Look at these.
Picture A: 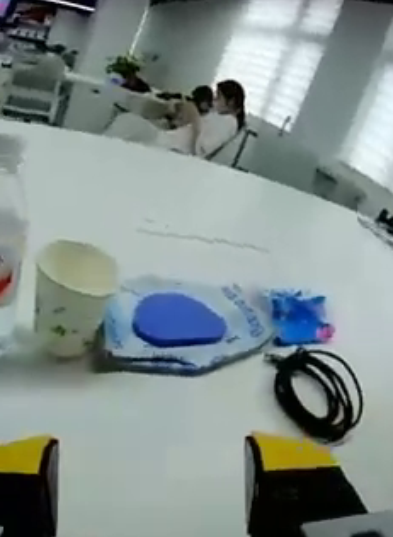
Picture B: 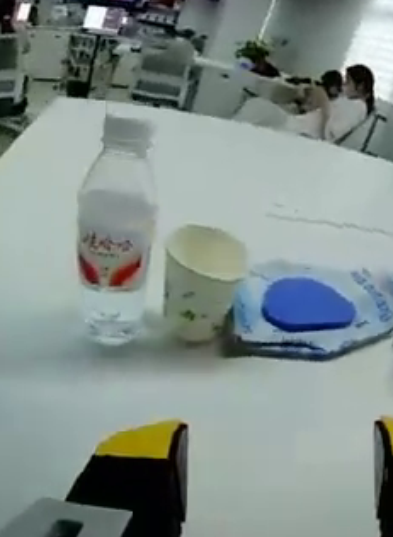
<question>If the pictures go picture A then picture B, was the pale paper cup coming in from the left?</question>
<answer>Yes</answer>
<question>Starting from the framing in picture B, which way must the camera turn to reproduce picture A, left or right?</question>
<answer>Right</answer>
